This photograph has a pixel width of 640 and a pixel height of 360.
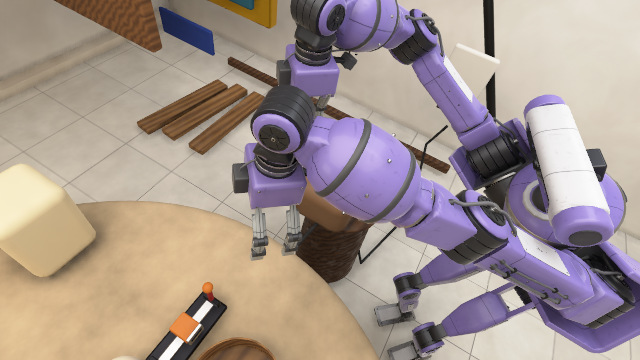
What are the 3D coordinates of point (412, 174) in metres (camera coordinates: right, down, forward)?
(0.116, -0.007, 0.424)

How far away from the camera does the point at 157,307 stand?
951mm

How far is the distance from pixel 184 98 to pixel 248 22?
905mm

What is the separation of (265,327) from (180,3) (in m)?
3.180

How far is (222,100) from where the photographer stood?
100.22 inches

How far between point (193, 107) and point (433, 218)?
2381 mm

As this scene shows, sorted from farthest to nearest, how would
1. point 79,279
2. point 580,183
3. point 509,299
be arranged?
1. point 509,299
2. point 79,279
3. point 580,183

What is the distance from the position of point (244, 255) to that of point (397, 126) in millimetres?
1980

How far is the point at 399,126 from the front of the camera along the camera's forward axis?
273.3 cm

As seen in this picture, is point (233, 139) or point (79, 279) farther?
point (233, 139)

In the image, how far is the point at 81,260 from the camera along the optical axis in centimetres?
99.9

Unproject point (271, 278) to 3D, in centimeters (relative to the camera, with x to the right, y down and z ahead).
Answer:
(-15.0, 30.5, 104.8)

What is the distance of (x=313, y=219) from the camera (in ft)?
4.354

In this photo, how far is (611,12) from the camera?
1671mm

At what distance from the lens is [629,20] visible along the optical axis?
1657 mm

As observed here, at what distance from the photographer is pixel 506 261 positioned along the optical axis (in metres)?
0.534

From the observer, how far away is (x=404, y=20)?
0.693m

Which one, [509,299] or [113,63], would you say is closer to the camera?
[509,299]

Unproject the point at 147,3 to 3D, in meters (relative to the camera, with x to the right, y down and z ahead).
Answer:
(-0.903, -0.923, 1.770)

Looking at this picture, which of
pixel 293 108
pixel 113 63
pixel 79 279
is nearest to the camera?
pixel 293 108

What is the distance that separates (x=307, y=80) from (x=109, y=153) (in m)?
2.072

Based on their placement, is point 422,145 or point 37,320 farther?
point 422,145

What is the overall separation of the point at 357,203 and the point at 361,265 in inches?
63.16
